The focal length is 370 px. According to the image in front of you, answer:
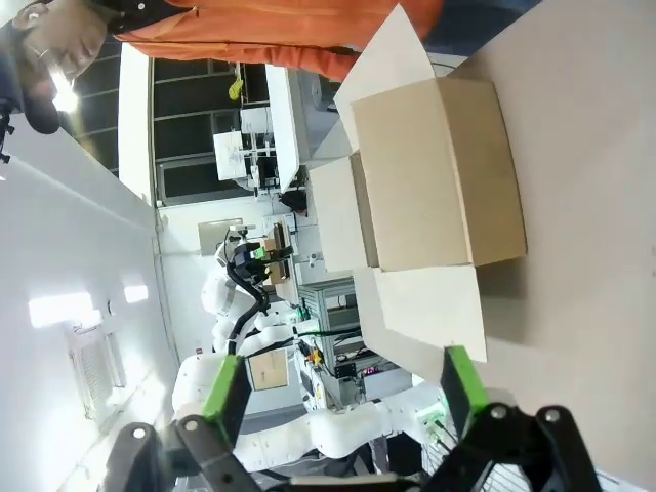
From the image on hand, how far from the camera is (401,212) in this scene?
514mm

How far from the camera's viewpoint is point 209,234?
220.05 inches

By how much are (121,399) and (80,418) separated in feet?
2.621

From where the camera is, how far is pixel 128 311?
345.8 centimetres

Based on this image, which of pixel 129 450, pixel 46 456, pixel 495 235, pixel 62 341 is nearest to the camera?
pixel 129 450

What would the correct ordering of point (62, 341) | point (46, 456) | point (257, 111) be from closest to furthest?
point (46, 456), point (62, 341), point (257, 111)

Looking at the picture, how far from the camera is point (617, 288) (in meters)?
0.317

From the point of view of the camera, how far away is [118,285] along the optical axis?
3.279 meters

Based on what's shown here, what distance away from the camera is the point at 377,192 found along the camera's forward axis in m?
0.547

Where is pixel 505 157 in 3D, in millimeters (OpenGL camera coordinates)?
(236, 130, -445)

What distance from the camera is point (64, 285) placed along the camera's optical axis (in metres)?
2.157

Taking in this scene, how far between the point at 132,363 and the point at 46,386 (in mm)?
1642

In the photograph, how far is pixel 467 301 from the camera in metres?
0.450

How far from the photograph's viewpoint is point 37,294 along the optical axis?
1.776 metres

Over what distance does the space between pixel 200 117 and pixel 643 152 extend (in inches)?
263.05

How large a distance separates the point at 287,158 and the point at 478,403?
1930mm

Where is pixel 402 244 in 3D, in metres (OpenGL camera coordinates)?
(0.104, 0.015, -0.520)

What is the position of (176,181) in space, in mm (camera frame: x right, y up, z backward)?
(-2484, 1188, -5640)

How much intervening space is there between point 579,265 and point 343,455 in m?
0.716

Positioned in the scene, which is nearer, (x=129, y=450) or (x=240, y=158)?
(x=129, y=450)

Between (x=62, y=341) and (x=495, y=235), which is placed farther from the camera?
(x=62, y=341)

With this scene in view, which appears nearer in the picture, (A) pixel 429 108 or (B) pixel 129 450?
(B) pixel 129 450

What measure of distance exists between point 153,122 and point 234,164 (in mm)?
2108
